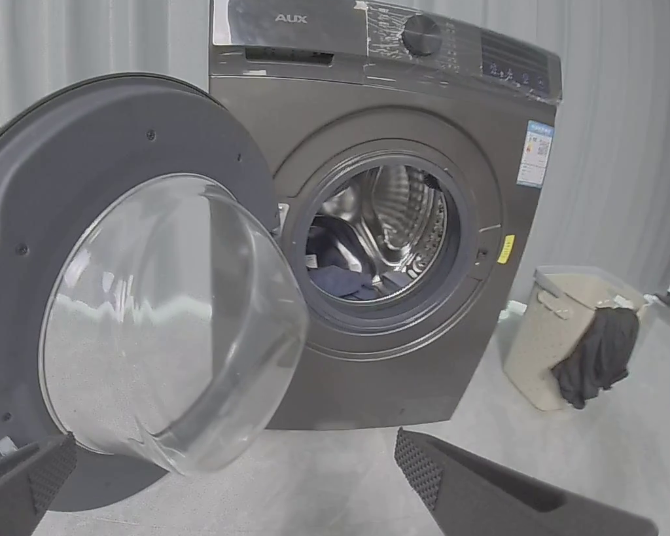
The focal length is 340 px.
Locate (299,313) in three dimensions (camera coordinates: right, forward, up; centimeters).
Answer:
(-4.0, 39.1, -5.2)

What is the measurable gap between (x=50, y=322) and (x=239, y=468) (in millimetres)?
607

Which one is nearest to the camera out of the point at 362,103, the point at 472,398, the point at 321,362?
the point at 362,103

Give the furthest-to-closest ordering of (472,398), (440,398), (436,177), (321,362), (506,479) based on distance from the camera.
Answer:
(472,398) → (440,398) → (321,362) → (436,177) → (506,479)

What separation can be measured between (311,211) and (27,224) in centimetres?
42.2

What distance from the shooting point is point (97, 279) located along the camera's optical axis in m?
0.195

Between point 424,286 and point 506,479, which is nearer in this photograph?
point 506,479

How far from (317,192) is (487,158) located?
0.302 metres

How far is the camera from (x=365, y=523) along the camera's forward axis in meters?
0.589

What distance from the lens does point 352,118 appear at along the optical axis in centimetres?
49.4

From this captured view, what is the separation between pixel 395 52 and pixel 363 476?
79.2cm

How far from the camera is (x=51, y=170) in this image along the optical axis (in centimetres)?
15.1

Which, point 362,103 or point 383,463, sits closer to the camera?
point 362,103

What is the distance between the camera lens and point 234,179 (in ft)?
1.154

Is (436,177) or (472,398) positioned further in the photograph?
(472,398)

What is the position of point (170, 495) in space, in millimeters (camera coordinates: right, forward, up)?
(-294, 536, -459)

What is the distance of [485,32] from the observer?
48.1 cm

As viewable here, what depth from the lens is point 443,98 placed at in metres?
0.503

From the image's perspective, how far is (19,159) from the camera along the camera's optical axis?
0.131m

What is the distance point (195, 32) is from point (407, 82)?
69.2cm

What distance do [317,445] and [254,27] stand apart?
0.818 meters

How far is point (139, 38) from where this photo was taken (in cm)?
73.2

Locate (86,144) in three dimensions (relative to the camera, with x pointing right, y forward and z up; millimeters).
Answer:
(-154, 170, 82)
